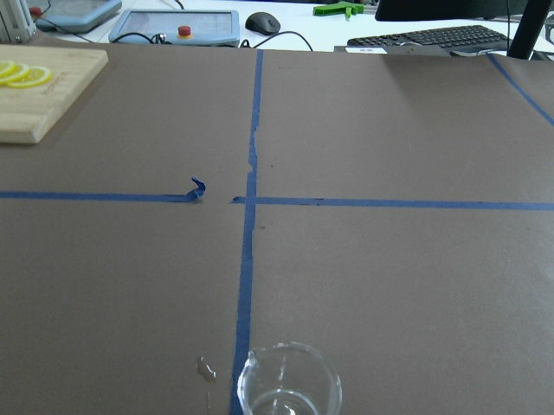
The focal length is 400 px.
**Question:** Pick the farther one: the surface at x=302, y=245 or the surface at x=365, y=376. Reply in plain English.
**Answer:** The surface at x=302, y=245 is further away.

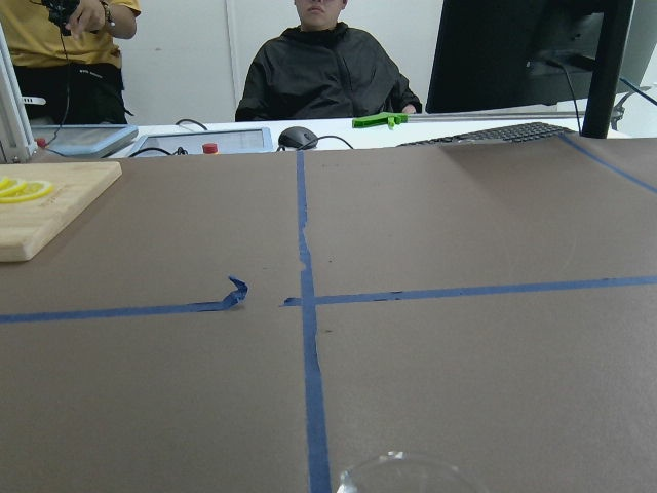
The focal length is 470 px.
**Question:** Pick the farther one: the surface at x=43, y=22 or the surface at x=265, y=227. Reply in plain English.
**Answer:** The surface at x=43, y=22 is further away.

